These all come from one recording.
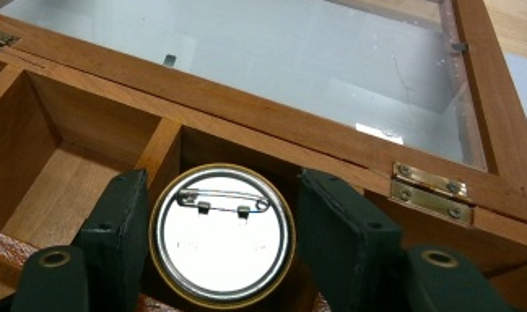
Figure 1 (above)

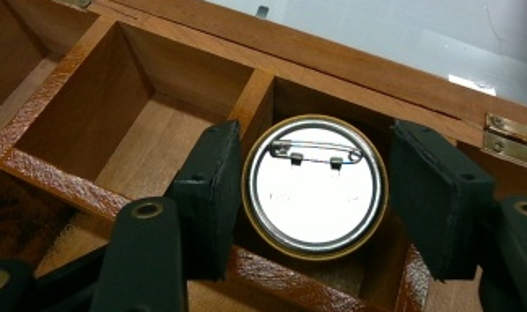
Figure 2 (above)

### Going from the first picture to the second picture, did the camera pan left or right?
left

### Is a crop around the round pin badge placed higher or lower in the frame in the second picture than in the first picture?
higher

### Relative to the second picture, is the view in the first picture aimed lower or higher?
higher

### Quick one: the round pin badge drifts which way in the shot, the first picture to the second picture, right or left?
right

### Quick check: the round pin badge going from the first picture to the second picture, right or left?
right

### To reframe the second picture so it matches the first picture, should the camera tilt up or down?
up

